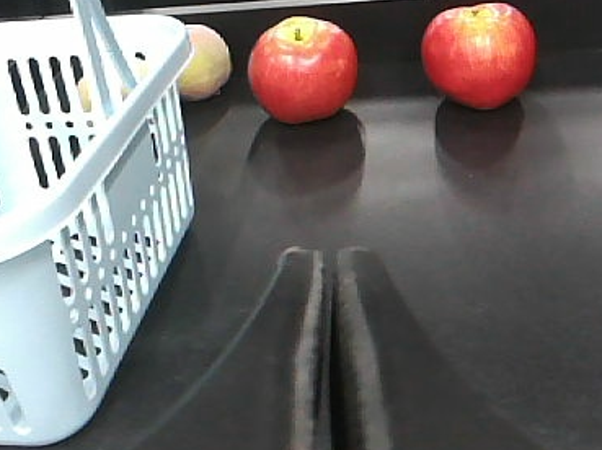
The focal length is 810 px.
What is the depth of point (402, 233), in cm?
56.4
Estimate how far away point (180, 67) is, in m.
0.509
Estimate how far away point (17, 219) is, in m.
0.348
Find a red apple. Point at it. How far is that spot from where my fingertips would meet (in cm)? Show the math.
Where the fingertips would meet: pixel (326, 312), depth ≈ 12.0 cm
Red apple: pixel (304, 59), depth ≈ 68.1 cm
Forward = object depth − fingertip depth = 68.1 − 12.0 = 56.1 cm
Right of the fingertips ≈ -1.9 cm
Down from the fingertips ≈ -7.4 cm
Straight-line distance = √(forward² + right² + down²) = √(56.1² + (-1.9)² + (-7.4)²) = 56.6 cm
